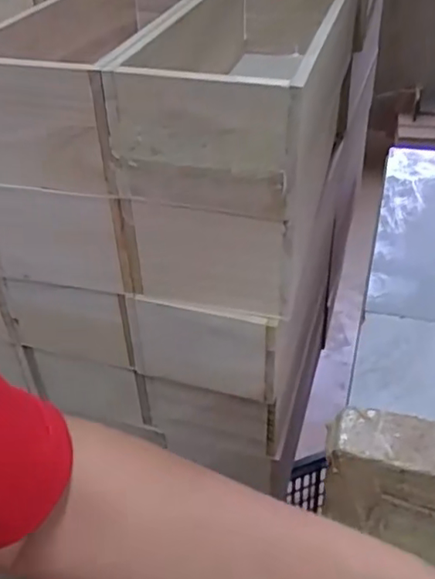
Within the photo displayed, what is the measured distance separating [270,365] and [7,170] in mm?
250

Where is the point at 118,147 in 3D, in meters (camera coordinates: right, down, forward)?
(-0.065, -0.094, 0.383)

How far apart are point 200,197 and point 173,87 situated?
7.4cm

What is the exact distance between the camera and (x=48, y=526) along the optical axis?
29.0 cm

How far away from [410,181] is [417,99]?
1.432 meters

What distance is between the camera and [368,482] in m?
0.378

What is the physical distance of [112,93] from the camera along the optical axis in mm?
356

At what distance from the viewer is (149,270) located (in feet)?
1.461

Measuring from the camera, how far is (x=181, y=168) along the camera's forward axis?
1.243ft

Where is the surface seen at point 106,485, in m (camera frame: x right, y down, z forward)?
(-0.055, 0.098, 0.291)

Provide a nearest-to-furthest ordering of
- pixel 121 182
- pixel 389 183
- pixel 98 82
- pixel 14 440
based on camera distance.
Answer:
pixel 14 440
pixel 98 82
pixel 121 182
pixel 389 183

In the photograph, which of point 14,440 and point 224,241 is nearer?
point 14,440

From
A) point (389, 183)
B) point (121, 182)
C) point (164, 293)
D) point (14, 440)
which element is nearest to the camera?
point (14, 440)

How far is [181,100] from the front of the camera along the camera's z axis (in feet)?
1.145

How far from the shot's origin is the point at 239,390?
49.9cm

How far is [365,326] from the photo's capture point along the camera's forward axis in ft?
2.028

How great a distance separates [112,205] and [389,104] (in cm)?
194.9

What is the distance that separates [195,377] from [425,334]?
0.811 feet

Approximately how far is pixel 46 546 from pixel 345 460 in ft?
0.615

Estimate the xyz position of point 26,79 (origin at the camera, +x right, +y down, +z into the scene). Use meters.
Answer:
(-0.121, -0.133, 0.369)

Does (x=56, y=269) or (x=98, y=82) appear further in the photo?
(x=56, y=269)

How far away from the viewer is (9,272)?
19.39 inches
